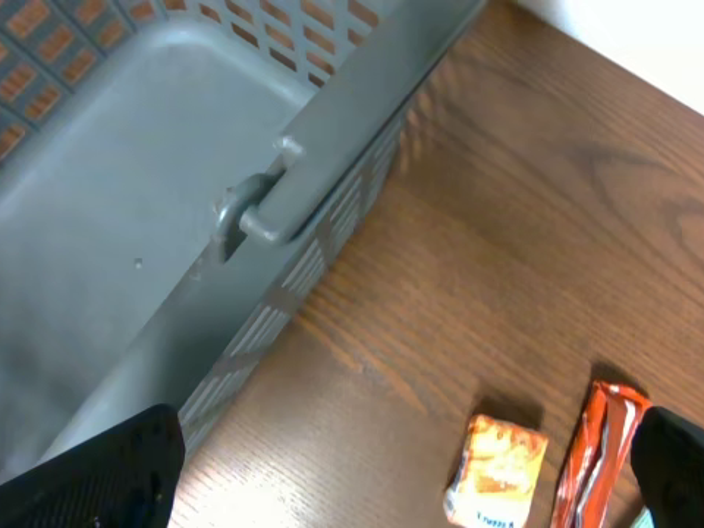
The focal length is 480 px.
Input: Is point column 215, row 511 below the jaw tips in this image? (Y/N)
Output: Y
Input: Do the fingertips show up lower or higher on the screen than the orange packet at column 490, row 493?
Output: higher
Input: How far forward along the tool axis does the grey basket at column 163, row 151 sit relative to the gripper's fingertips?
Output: 268 millimeters
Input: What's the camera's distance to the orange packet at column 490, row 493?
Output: 321 millimeters
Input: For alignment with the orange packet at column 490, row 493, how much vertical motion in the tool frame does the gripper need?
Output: 208 millimeters down
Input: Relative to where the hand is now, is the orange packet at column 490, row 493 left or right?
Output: right
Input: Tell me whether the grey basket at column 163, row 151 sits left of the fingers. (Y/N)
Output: Y
